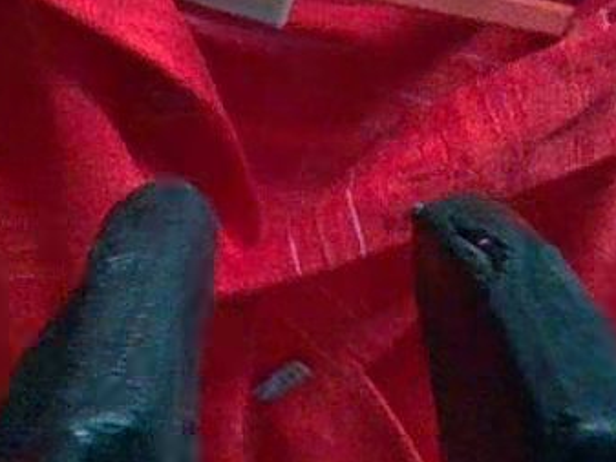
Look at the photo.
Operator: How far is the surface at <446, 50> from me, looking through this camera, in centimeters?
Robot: About 17.1cm.
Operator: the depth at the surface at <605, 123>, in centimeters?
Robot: About 16.9cm.
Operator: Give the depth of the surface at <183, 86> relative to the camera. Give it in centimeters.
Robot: About 14.5cm.
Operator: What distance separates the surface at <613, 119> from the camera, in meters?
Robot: About 0.169m.
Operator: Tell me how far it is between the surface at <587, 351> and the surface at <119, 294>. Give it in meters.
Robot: About 0.043m.
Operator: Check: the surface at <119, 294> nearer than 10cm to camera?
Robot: Yep.
